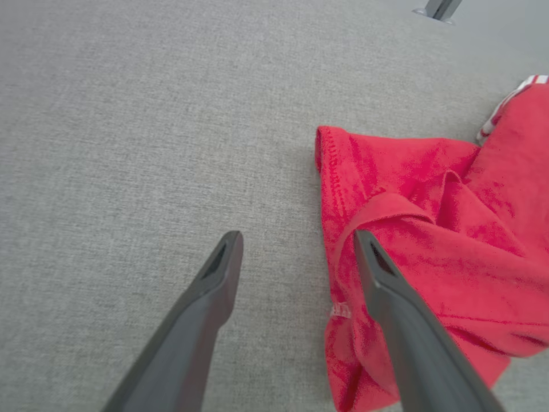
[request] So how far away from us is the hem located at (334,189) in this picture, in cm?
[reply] 14.2cm
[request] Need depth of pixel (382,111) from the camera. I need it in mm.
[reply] 203mm
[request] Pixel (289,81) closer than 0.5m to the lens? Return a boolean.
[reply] true
